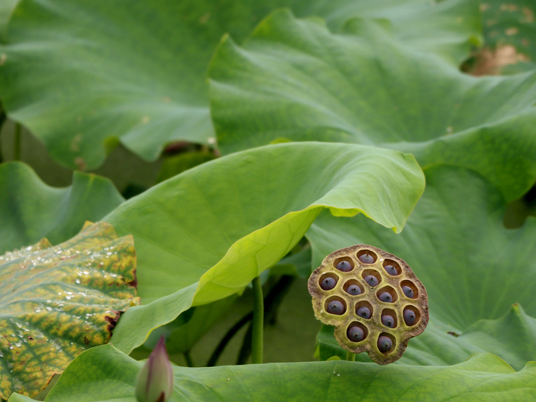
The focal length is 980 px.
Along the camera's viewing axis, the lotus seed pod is 847 mm out.
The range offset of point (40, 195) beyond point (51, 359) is 279 mm.
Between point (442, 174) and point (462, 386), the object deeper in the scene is point (442, 174).
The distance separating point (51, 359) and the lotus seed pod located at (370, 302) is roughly 311 mm.
